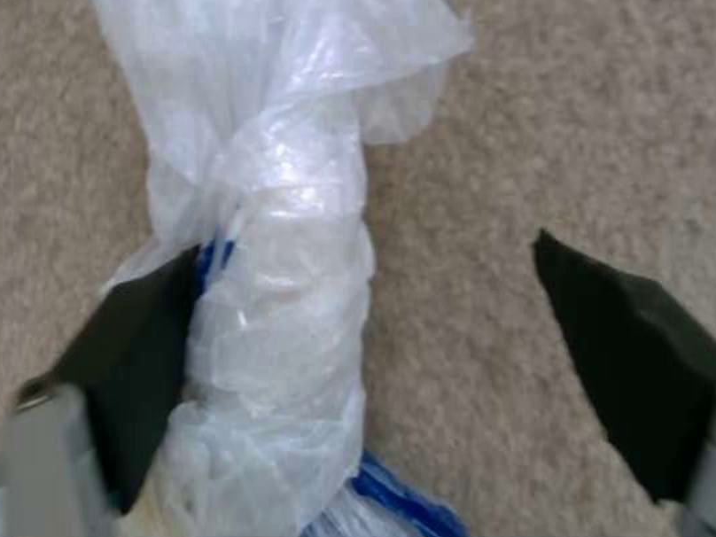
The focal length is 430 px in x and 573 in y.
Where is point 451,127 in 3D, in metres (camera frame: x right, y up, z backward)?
(0.028, 0.031, -0.127)

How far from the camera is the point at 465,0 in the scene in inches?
4.76

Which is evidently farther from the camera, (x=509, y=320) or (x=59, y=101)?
(x=509, y=320)

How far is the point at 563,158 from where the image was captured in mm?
133

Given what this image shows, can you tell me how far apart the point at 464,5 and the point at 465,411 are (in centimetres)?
9.5

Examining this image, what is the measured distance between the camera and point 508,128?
12.9 cm

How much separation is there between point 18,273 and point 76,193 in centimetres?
2.6

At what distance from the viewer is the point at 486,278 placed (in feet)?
0.453

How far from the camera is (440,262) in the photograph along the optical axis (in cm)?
13.5

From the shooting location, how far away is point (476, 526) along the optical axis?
0.157 metres

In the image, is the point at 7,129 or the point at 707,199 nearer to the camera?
the point at 7,129

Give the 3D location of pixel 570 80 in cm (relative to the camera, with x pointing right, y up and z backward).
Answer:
(6.3, 4.2, -12.9)

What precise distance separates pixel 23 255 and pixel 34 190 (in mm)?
15

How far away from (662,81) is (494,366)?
0.082 metres

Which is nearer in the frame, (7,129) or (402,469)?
(7,129)

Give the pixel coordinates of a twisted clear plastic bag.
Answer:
(272, 311)

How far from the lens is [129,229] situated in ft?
0.404

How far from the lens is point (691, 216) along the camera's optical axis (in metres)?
0.141
